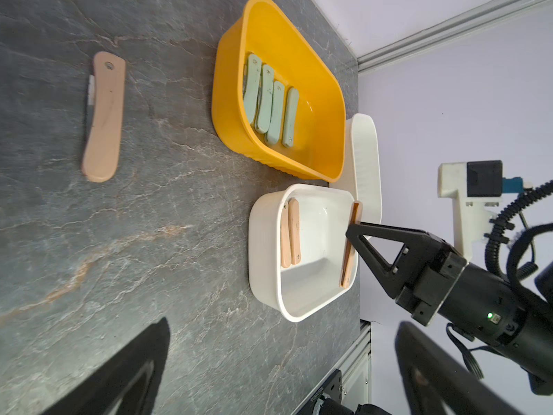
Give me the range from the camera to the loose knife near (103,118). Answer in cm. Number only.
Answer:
18.7
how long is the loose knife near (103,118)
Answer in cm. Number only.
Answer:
10.1
